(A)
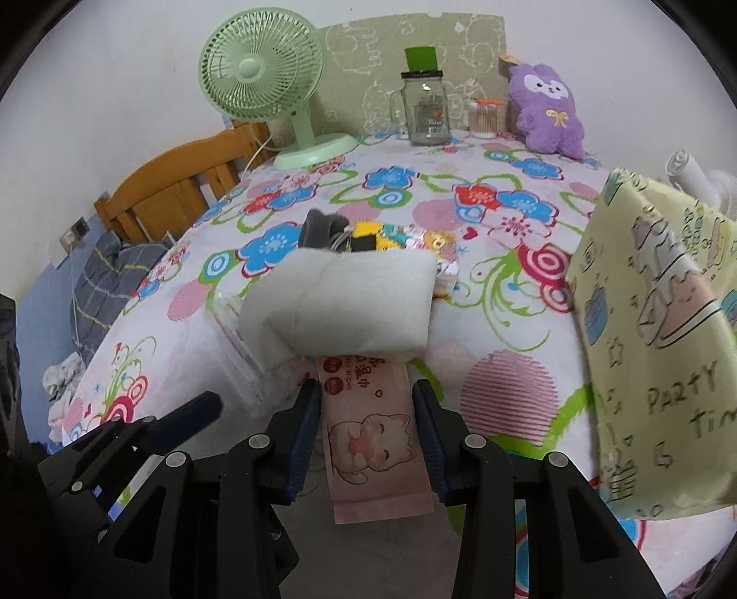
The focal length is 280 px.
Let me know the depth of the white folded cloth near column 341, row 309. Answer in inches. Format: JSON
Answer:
{"result_in": 4.1}
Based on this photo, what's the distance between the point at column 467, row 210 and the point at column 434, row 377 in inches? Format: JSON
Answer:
{"result_in": 7.2}
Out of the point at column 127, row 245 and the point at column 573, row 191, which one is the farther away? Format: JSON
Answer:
{"result": "point at column 127, row 245"}
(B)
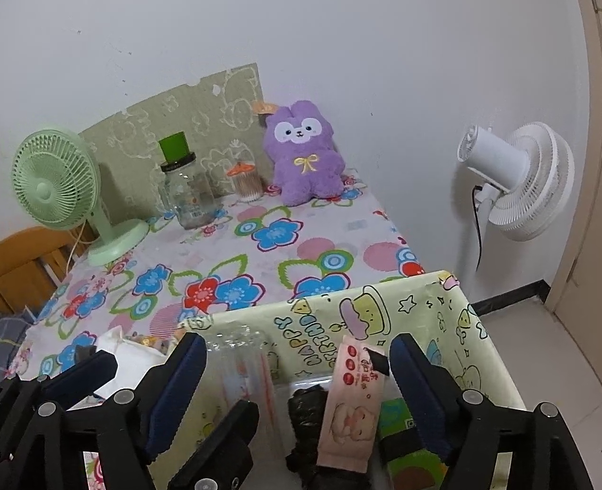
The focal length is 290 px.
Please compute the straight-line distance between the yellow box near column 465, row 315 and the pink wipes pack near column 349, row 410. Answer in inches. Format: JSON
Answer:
{"result_in": 3.7}
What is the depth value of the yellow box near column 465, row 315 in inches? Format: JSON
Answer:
{"result_in": 5.9}
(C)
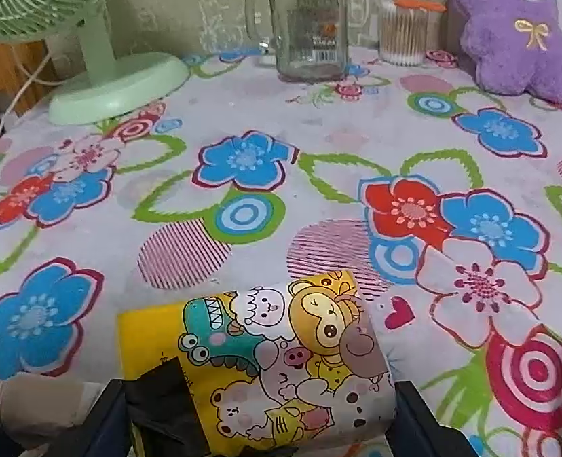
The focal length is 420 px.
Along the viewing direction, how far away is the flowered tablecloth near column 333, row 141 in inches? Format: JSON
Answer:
{"result_in": 12.2}
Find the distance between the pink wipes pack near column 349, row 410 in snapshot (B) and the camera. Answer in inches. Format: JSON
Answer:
{"result_in": 6.4}
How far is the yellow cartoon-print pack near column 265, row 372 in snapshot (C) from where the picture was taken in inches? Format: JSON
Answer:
{"result_in": 4.2}
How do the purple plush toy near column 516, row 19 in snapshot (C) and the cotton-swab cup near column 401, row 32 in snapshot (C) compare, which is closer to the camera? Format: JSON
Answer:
{"result": "purple plush toy"}
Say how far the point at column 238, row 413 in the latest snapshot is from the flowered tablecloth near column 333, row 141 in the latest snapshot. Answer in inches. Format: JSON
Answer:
{"result_in": 9.7}
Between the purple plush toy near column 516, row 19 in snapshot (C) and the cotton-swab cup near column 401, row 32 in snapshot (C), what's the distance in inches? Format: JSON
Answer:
{"result_in": 5.2}
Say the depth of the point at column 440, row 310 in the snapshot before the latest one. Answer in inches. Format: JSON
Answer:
{"result_in": 7.2}
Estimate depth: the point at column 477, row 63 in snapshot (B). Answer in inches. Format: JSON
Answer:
{"result_in": 20.6}
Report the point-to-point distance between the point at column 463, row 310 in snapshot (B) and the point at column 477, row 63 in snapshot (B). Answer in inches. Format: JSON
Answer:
{"result_in": 27.8}
